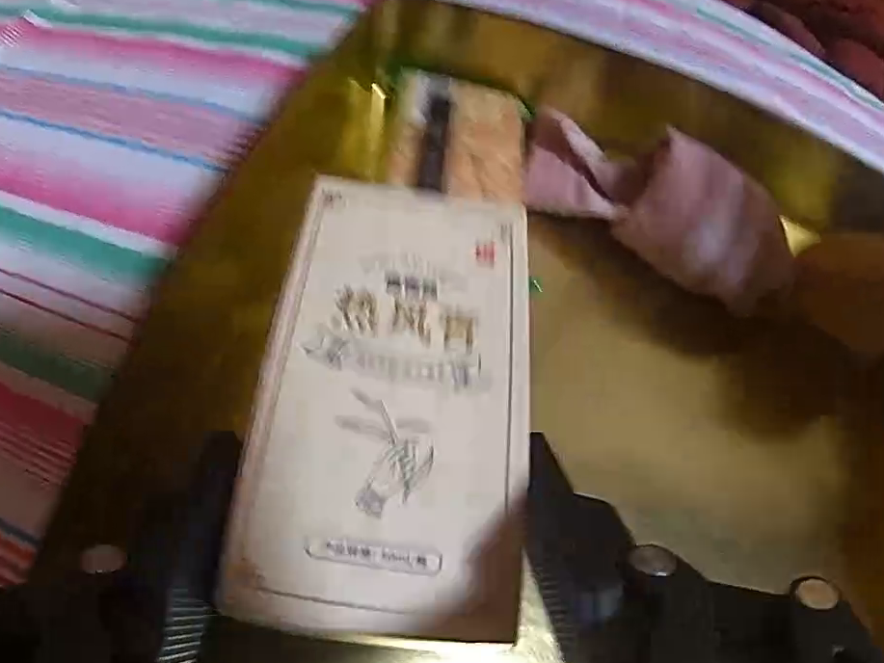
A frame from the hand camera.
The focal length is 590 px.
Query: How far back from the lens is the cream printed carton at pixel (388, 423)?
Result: approx. 4.0 inches
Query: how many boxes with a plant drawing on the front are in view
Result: Just one.
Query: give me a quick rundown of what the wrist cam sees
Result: A cream box with Chinese characters and a plant drawing is between the black gripper jaws, over a shiny gold surface. Behind it are a tan item with a dark stripe and a twisted pink strip of material. A colorful striped cloth lies around the gold surface, and the image is a bit blurry.
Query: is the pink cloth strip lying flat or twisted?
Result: The pink strip is twisted and bunched up.
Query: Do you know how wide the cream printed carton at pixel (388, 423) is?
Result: approx. 2.0 inches
